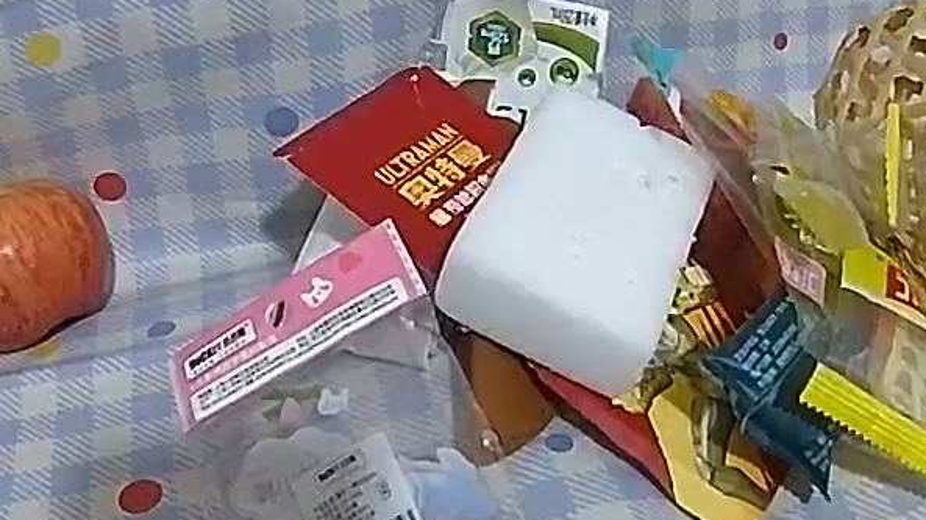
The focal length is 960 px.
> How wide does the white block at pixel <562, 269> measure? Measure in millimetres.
66 mm
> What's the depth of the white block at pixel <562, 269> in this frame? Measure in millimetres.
284 mm
